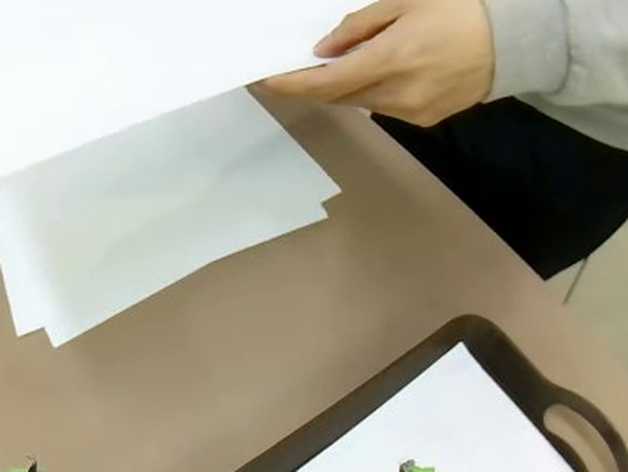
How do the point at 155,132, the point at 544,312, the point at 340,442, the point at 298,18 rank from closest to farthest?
the point at 298,18 < the point at 340,442 < the point at 544,312 < the point at 155,132

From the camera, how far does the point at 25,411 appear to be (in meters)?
0.461

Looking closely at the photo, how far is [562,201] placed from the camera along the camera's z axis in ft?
2.258

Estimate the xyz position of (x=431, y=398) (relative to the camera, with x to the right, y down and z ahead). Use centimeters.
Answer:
(9.3, 12.3, 47.5)

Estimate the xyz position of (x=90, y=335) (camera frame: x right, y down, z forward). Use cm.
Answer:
(-18.6, 8.2, 50.3)

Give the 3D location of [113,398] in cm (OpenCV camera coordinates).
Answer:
(-15.7, 12.8, 47.2)

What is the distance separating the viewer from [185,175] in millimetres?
603

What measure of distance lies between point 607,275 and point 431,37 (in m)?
1.485

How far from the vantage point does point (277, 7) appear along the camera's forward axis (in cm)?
41.3

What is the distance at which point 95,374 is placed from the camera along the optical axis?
19.01 inches

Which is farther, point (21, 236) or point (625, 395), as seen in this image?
point (21, 236)

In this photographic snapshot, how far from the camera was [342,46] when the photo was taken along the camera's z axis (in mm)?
380

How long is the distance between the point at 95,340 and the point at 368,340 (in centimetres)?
22.6

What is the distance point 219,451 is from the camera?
17.82 inches

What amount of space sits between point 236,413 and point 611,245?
1.525 m

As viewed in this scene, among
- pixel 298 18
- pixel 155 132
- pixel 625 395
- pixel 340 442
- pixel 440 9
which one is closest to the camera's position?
pixel 440 9

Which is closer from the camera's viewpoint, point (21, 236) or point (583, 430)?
point (583, 430)

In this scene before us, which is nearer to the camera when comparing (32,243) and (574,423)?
(574,423)

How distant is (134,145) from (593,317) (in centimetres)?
134.0

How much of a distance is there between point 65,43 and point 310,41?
0.151m

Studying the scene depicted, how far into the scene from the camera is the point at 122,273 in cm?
53.8

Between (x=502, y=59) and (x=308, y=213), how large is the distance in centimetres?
25.9

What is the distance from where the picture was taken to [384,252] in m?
0.560
